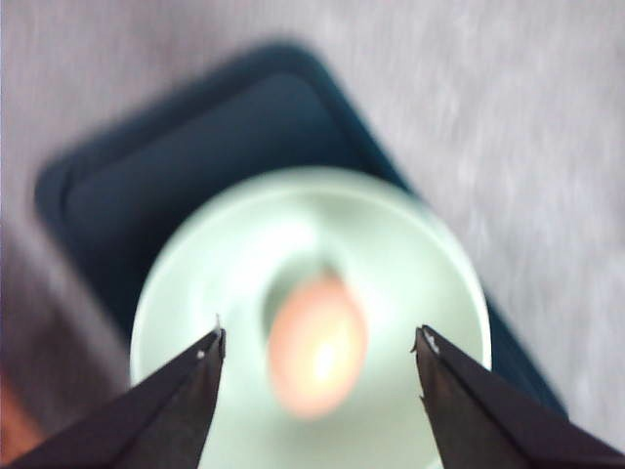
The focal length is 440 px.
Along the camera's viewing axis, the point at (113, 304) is two hundred sixteen millimetres out.
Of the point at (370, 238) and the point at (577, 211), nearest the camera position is the point at (370, 238).
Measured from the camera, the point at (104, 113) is two hundred twenty-nine millimetres away.
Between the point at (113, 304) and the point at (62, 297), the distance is twenty-five millimetres.
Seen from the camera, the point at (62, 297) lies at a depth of two hundred sixteen millimetres.
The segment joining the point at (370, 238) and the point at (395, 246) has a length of thirteen millimetres.
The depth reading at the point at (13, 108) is two hundred twenty-five millimetres.
